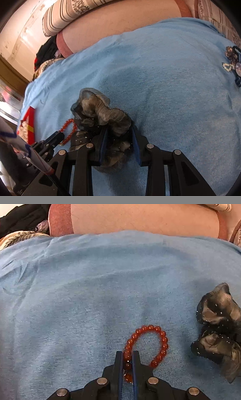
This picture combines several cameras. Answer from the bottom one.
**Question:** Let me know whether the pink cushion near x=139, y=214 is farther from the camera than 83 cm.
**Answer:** nope

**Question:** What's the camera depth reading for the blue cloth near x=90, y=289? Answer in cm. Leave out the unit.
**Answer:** 18

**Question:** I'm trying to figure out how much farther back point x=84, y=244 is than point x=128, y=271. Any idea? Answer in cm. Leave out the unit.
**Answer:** 8

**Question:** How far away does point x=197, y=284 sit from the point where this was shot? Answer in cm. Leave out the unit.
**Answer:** 20

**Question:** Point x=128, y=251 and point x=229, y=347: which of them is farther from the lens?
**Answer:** point x=128, y=251

